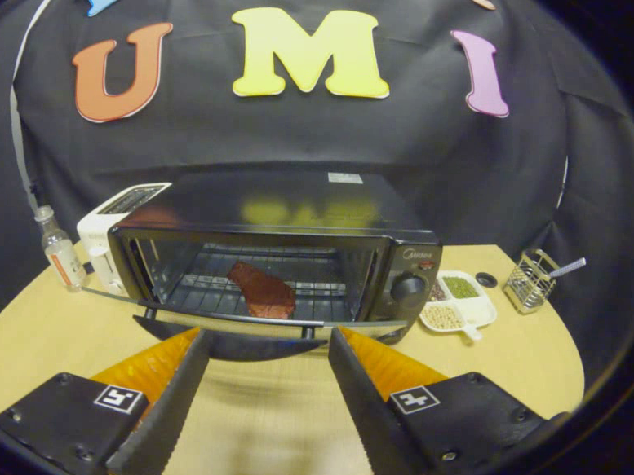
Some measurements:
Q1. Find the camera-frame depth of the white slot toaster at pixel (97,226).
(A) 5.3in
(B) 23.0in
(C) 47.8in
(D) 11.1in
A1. D

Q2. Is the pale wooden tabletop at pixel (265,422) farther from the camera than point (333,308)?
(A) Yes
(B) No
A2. B

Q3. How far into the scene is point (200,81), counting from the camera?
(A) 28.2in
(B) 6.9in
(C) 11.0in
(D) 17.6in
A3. D

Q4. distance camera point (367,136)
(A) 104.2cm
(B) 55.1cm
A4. B

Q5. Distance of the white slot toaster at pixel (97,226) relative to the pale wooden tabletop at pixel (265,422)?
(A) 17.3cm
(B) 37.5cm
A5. B

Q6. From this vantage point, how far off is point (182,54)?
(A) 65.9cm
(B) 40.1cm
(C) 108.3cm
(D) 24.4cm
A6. B

